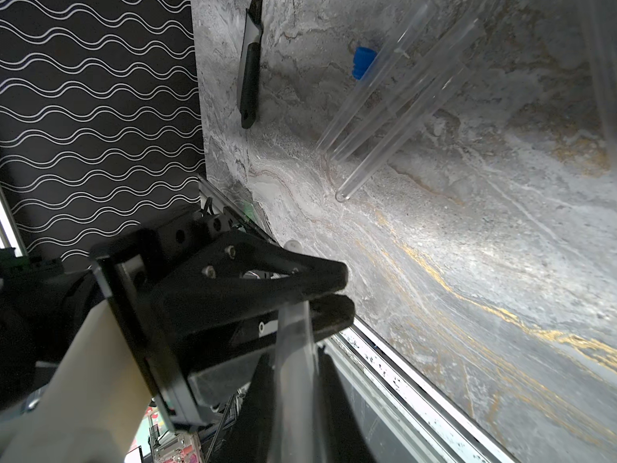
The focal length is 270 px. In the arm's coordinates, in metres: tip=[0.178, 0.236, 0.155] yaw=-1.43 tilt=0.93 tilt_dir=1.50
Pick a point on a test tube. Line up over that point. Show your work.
Test tube: pixel (457, 74)
Where the gripper would land: (482, 259)
Error right in the image ≈ -0.033 m
Error up in the image ≈ 0.111 m
Image right, in the arm's axes = (cos(yaw), sin(yaw)) = (cos(-1.43), sin(-1.43)) = (0.140, -0.990)
Image up, in the arm's axes = (-sin(yaw), cos(yaw)) = (0.990, 0.140)
Move = error right × image right + error up × image up = -0.033 × (0.140, -0.990) + 0.111 × (0.990, 0.140) = (0.105, 0.048) m
Goal = tip + move = (0.178, 0.236) + (0.105, 0.048) = (0.283, 0.284) m
Length of the move = √(0.105² + 0.048²) = 0.115 m
Already lined up (within 0.02 m)? 0.115 ≥ 0.02, so no
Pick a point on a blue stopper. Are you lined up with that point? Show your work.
Blue stopper: pixel (364, 56)
Where the gripper would land: (482, 259)
Error right in the image ≈ -0.106 m
Error up in the image ≈ 0.133 m
Image right, in the arm's axes = (cos(yaw), sin(yaw)) = (cos(-1.43), sin(-1.43)) = (0.140, -0.990)
Image up, in the arm's axes = (-sin(yaw), cos(yaw)) = (0.990, 0.140)
Move = error right × image right + error up × image up = -0.106 × (0.140, -0.990) + 0.133 × (0.990, 0.140) = (0.117, 0.124) m
Goal = tip + move = (0.178, 0.236) + (0.117, 0.124) = (0.295, 0.360) m
Length of the move = √(0.117² + 0.124²) = 0.170 m
Lined up (within 0.02 m)? 0.170 ≥ 0.02, so no
